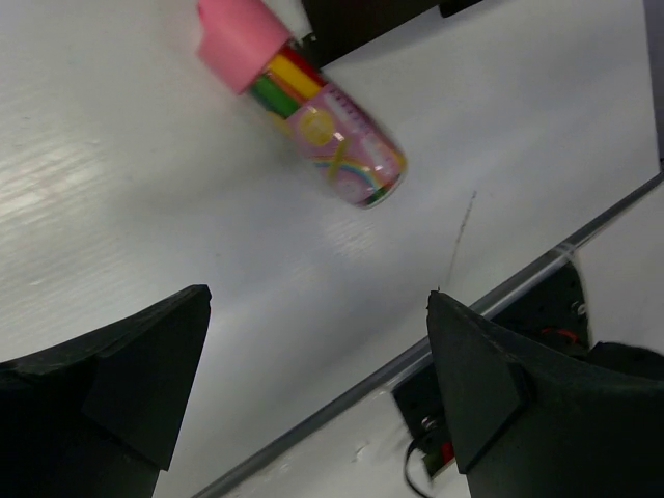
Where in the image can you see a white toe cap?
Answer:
Not in the image
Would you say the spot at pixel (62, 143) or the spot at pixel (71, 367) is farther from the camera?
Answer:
spot at pixel (62, 143)
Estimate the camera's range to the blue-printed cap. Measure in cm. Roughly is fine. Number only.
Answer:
No blue-printed cap in this image
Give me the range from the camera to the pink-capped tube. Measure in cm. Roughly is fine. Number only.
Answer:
21
